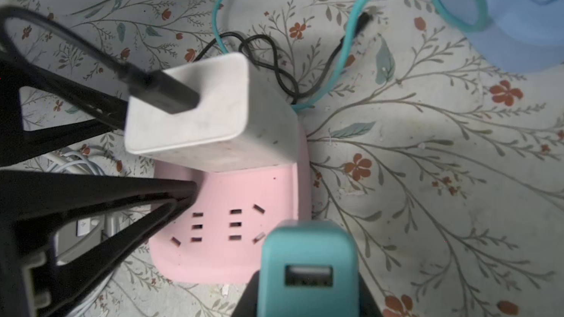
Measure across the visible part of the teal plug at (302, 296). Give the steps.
Real span ≈ 2.6 cm
Edges: (257, 296), (359, 296)
Span in pixels = 359 − 257 = 102 px
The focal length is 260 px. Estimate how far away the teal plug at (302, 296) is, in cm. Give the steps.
Depth = focal length × real span ÷ span in pixels = 260 × 2.6 ÷ 102 = 6.6 cm
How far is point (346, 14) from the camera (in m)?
0.184
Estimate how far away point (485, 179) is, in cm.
13.7
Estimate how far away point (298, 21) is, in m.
0.195
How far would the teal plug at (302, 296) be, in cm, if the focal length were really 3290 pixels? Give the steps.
Depth = focal length × real span ÷ span in pixels = 3290 × 2.6 ÷ 102 = 83.9 cm
